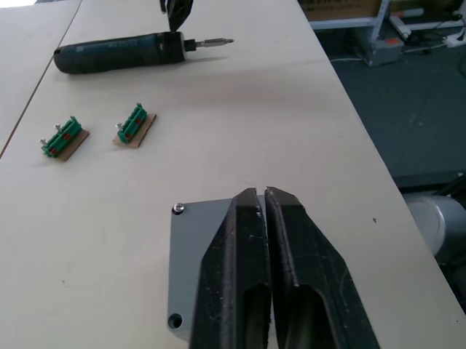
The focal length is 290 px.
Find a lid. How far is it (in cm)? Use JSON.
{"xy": [191, 241], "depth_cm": 16.6}
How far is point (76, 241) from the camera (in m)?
0.238
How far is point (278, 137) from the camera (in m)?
0.292
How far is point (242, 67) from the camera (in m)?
0.367
